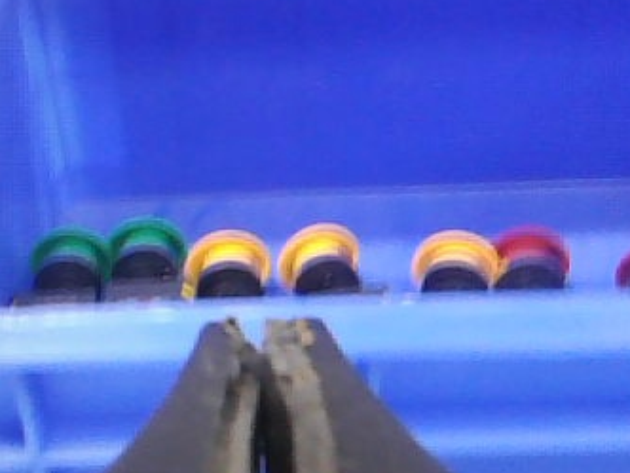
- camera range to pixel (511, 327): 0.172 m
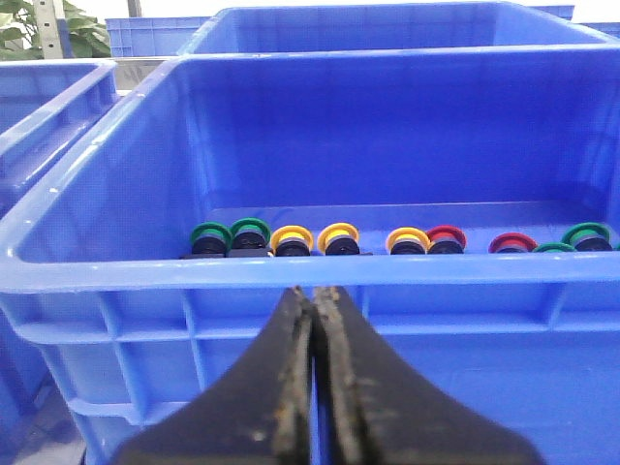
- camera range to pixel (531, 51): 0.427 m
